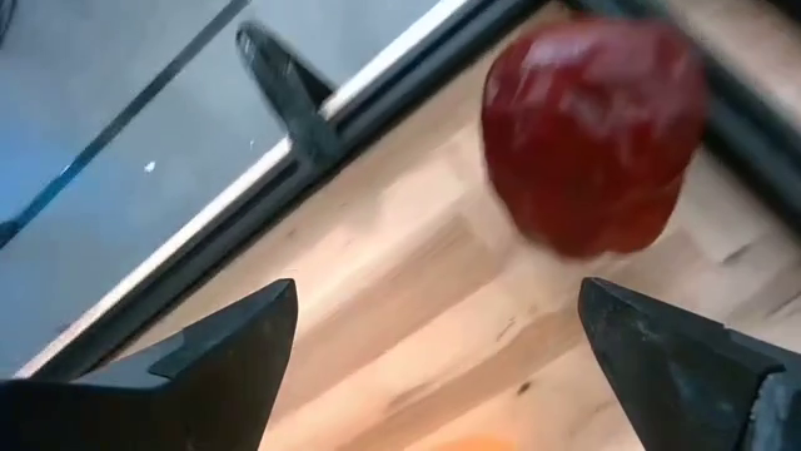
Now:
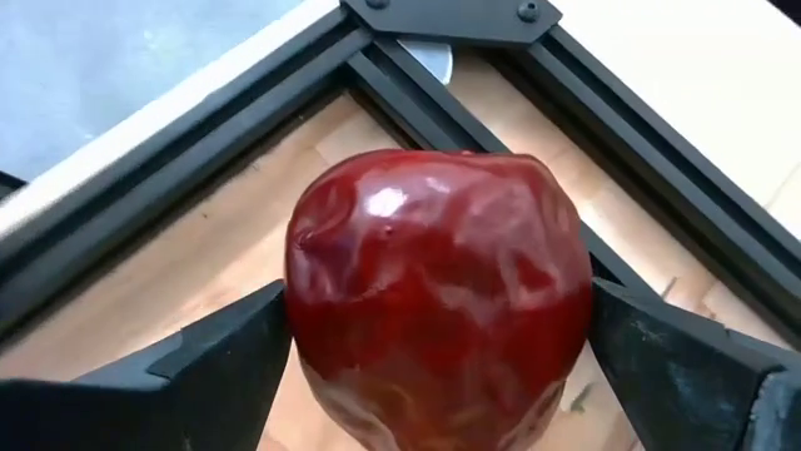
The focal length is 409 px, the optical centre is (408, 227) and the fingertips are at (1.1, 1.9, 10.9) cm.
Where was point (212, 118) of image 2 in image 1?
[458, 24]
